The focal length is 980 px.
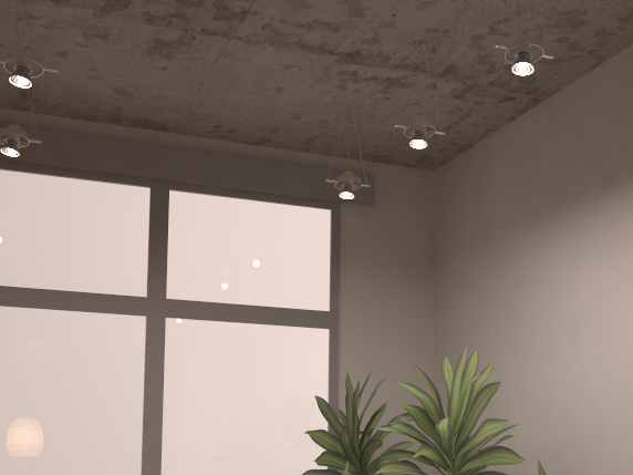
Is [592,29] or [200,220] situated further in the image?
[200,220]

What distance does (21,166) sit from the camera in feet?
16.9

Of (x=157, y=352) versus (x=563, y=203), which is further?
(x=157, y=352)

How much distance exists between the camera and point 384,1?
12.9ft

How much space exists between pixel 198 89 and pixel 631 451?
2.62m

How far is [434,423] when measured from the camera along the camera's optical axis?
3.86 metres

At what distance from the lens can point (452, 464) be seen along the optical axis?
12.8 ft

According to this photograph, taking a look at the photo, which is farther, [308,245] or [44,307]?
[308,245]

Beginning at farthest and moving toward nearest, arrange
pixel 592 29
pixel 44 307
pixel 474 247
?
pixel 474 247 → pixel 44 307 → pixel 592 29

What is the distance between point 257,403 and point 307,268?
2.68ft

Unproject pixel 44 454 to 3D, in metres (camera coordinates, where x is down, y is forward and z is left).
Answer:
(1.08, 4.87, 1.35)

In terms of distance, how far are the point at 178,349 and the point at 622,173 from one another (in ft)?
8.02

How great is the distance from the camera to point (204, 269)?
211 inches

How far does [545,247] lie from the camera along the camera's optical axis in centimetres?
467

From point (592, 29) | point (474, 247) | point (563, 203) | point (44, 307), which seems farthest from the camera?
point (474, 247)

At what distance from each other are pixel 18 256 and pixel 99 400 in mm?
818

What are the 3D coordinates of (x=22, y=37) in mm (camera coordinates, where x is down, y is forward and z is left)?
(-825, 4382, 1227)

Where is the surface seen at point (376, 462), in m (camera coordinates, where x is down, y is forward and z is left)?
(1.13, 4.85, -0.30)

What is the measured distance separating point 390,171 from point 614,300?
2.06m

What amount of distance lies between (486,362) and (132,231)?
1985 mm

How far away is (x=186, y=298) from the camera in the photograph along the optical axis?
528 cm

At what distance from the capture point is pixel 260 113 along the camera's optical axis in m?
5.14

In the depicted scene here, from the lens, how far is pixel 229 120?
525 cm
